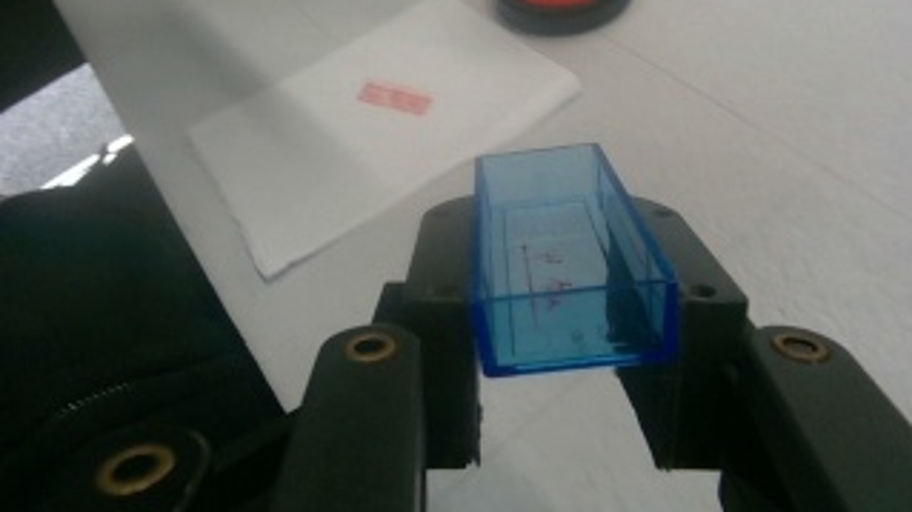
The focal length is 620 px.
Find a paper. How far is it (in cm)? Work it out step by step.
Position in the image: (435, 87)
Edge pixels: (230, 203), (516, 40)
Span in pixels = sqrt((516 - 230)^2 + (203 - 40)^2) = 329 px
Real span ≈ 14.8 cm
Distance from the camera = focal length * real span / span in pixels = 620 * 14.8 / 329 = 27.9 cm
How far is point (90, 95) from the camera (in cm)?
141.8
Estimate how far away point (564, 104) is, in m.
0.27
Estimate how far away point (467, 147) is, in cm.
25.9
